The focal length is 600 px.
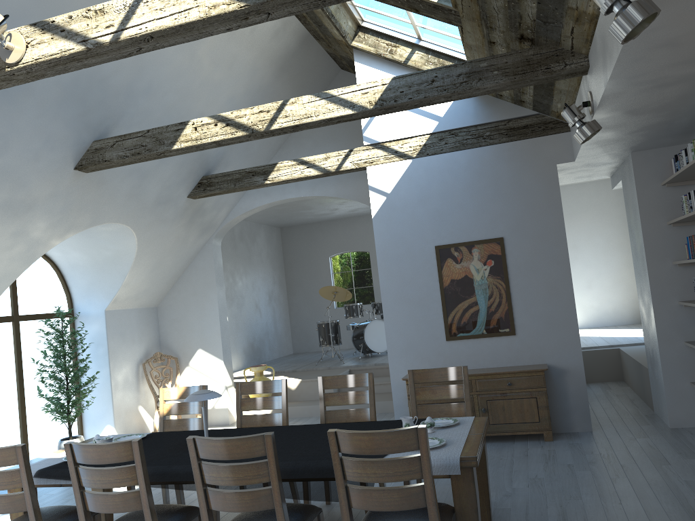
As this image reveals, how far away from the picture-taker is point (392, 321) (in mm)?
6743

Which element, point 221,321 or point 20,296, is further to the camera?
point 221,321

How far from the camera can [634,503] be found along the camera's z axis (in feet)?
13.5

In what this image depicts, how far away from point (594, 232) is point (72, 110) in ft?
33.4

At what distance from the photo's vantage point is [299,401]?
9.05 m

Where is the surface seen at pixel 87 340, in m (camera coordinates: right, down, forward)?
(-3.46, 1.07, 8.01)

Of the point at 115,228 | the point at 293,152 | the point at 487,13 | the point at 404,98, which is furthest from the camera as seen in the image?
the point at 293,152

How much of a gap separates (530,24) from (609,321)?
917 cm

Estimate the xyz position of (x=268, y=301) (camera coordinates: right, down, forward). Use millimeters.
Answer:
(-1704, 885, 12968)

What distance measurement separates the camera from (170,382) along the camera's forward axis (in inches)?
343

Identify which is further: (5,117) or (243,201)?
(243,201)

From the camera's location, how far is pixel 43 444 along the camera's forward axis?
24.2ft

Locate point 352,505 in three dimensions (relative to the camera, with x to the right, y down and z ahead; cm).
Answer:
(2, 115, 282)

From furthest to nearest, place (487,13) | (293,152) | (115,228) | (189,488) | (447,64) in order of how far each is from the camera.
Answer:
(293,152) → (115,228) → (447,64) → (487,13) → (189,488)

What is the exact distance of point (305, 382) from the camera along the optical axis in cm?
912

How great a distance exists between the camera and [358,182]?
8235mm

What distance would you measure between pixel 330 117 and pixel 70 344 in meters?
5.21

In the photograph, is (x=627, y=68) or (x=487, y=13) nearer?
(x=627, y=68)

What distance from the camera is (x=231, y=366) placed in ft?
29.4

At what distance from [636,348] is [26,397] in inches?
317

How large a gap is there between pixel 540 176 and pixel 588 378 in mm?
3920

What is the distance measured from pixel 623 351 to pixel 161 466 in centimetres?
691

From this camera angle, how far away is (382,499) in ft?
8.98
